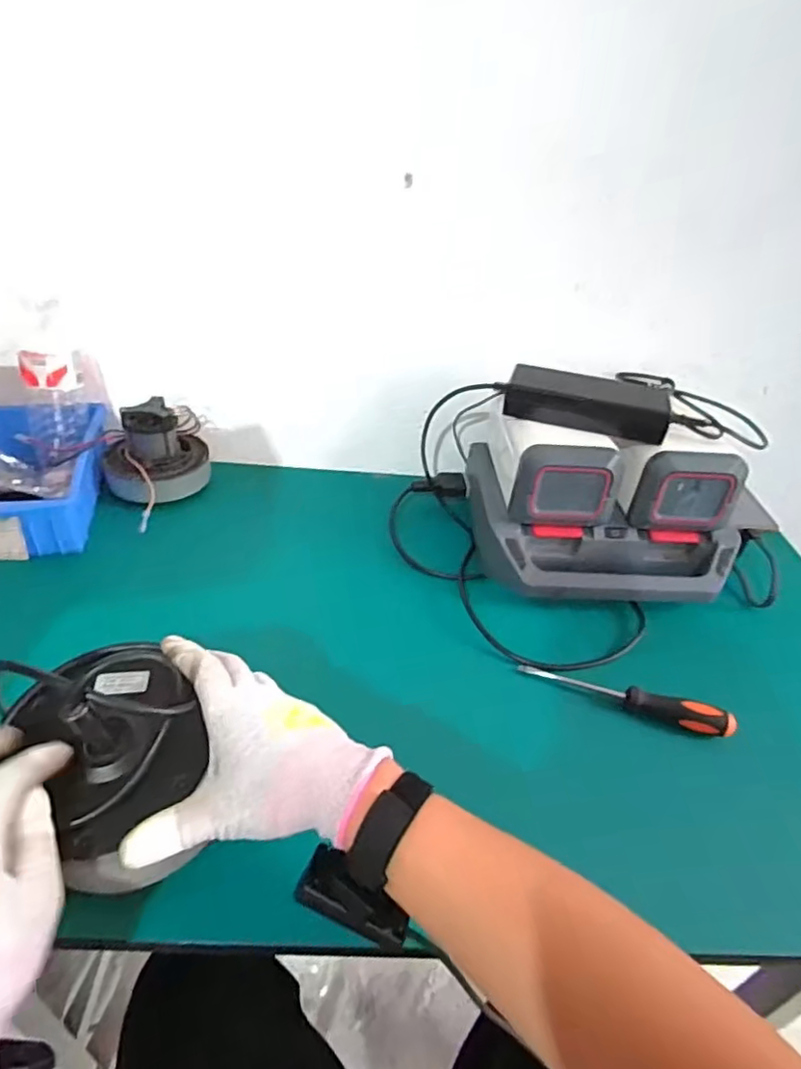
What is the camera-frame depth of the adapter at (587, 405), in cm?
67.0
